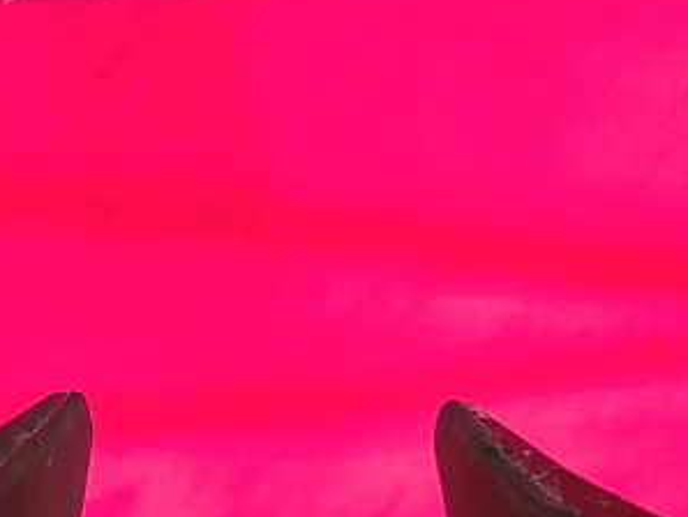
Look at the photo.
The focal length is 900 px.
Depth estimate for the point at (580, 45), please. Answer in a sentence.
It's 22.6 cm away.

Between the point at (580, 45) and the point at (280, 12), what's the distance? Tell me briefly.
Estimated: 7.4 cm.

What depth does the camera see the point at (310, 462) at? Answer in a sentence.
It's about 24.6 cm away.

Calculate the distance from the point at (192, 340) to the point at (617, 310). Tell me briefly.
About 11.5 cm, straight-line.

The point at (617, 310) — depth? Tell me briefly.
About 25.0 cm.

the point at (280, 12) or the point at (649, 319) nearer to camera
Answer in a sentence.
The point at (280, 12) is nearer the lens.

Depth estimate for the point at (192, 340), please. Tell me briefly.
Depth: 22.9 cm.

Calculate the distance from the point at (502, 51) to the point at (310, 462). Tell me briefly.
11.8 cm or so.

